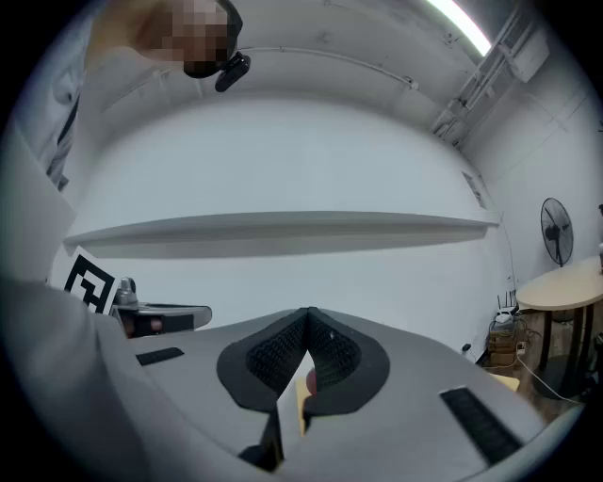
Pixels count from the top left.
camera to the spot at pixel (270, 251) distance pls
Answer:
It's 68.4 cm away.
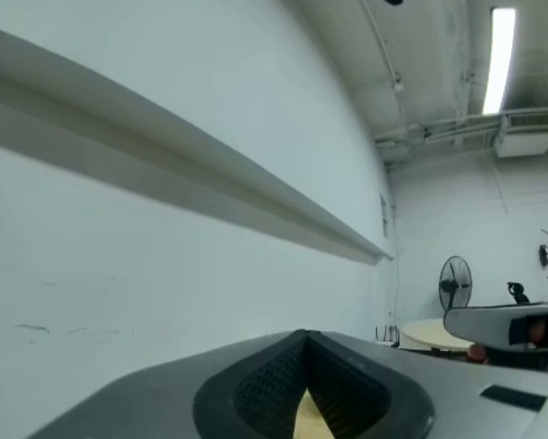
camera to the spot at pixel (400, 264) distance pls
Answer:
It's 253.6 cm away.
